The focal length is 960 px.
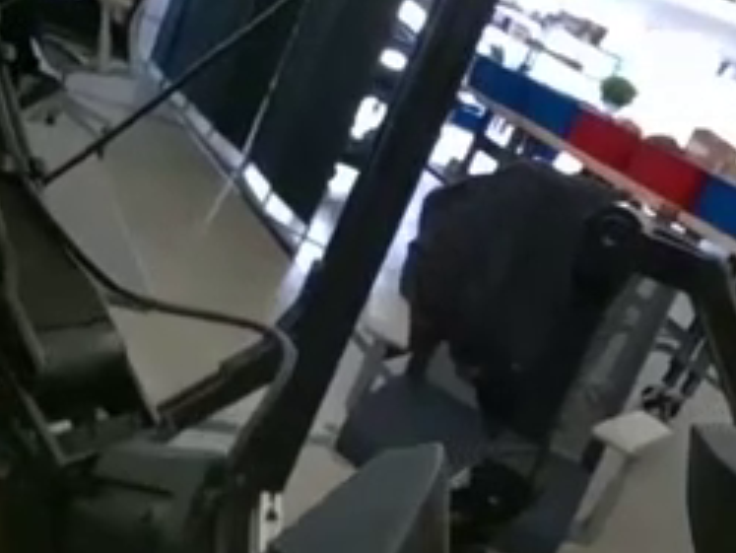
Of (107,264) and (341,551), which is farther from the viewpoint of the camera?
(107,264)

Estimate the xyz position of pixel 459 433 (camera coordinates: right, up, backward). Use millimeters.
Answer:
(193, -323, -1967)

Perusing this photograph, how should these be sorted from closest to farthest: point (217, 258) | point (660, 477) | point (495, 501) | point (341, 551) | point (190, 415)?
point (341, 551), point (190, 415), point (495, 501), point (660, 477), point (217, 258)

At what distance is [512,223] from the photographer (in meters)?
2.07

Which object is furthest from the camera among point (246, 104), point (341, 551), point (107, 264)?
point (246, 104)

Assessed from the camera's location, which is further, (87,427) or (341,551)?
(87,427)

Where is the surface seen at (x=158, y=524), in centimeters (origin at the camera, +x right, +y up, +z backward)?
(-9.2, -11.0, -43.5)

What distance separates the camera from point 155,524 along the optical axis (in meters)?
0.43

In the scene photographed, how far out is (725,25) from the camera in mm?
5062

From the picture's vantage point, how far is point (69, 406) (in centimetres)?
46.4

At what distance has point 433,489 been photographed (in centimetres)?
8.8

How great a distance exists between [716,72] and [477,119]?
151.4 centimetres

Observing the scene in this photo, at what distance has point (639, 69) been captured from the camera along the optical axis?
5.16 meters

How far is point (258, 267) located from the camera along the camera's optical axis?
399.1 cm

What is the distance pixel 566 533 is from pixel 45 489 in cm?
162.8

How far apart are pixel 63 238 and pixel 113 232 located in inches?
29.33

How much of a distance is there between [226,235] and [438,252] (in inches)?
88.22

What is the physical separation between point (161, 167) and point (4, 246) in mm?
4412

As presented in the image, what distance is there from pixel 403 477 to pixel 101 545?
392mm

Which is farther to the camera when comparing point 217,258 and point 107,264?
point 217,258

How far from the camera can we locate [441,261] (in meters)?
2.10

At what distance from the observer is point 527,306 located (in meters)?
2.01

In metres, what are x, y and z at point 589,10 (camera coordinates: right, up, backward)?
(1.214, 1.449, -5.138)
